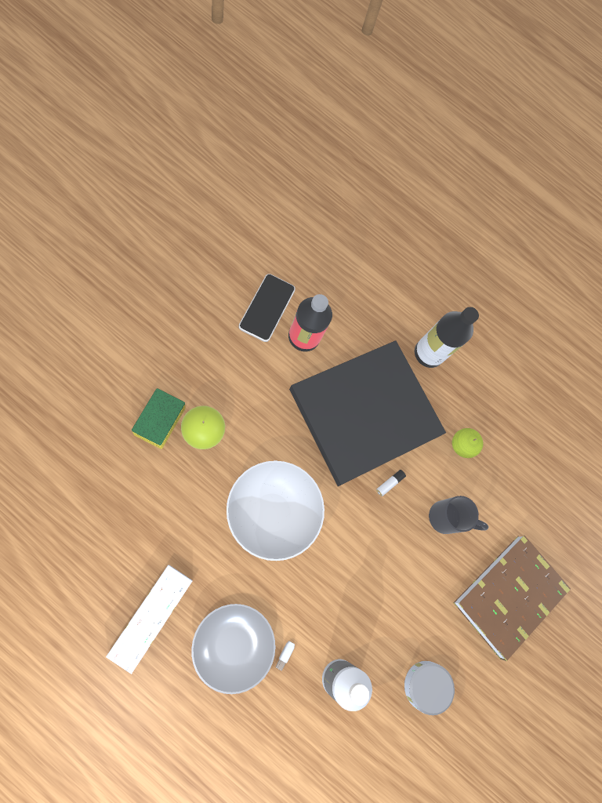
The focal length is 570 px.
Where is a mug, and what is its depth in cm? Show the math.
Position in the image: (456, 514)
Endpoints: (429, 517), (477, 512)
Span in pixels = sqrt((477 - 429)^2 + (517 - 512)^2) = 48 px
True span ≈ 9.2 cm
Distance from the camera = focal length * true span / span in pixels = 570 * 9.2 / 48 = 109.2 cm
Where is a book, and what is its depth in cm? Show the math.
Position in the image: (512, 597)
Endpoints: (478, 633), (547, 561)
Span in pixels = sqrt((547 - 478)^2 + (633 - 561)^2) = 100 px
True span ≈ 20.0 cm
Distance from the camera = focal length * true span / span in pixels = 570 * 20.0 / 100 = 114.0 cm
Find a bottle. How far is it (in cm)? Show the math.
Position in the image: (310, 323)
Endpoints: (295, 315), (325, 329)
Span in pixels = sqrt((325 - 295)^2 + (329 - 315)^2) = 33 px
True span ≈ 6.2 cm
Distance from the camera = focal length * true span / span in pixels = 570 * 6.2 / 33 = 107.1 cm
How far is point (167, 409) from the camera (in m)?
1.07
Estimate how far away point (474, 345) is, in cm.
126.9
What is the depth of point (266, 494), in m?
1.10
